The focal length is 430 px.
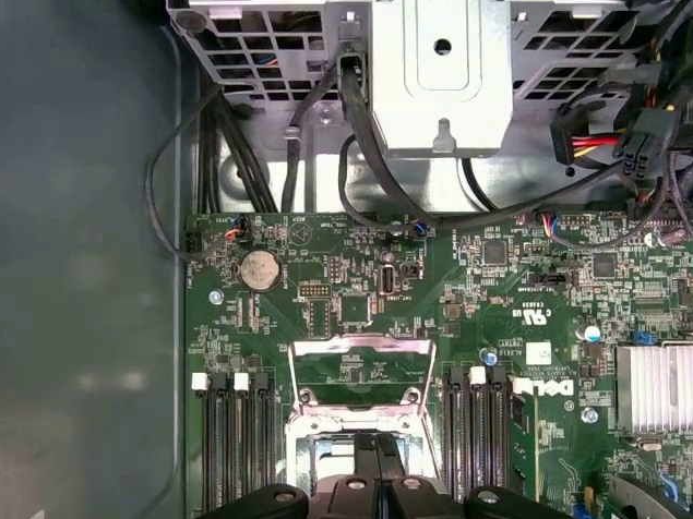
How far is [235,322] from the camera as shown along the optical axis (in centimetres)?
22.5

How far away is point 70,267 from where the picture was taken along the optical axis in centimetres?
13.3

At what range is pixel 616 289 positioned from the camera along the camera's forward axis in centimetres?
22.6

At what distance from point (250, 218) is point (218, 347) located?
0.228 feet

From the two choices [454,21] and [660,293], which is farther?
[660,293]

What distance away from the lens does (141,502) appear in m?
0.180

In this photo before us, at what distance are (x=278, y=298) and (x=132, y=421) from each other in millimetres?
87

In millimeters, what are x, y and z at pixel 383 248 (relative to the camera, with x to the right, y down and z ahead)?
(19, -6, 227)

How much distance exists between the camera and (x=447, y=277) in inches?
8.92

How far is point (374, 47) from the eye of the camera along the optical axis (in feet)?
0.485

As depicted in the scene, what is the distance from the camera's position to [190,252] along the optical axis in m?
0.220

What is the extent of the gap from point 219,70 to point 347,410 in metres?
0.175

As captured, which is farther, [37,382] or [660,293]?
[660,293]

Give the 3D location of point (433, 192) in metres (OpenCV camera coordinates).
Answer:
(0.049, -0.038, 0.242)

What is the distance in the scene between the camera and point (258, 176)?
9.44 inches

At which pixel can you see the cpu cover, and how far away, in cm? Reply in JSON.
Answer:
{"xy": [360, 345], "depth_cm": 22.3}

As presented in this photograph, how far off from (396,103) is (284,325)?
0.418 feet

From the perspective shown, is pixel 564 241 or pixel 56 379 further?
pixel 564 241
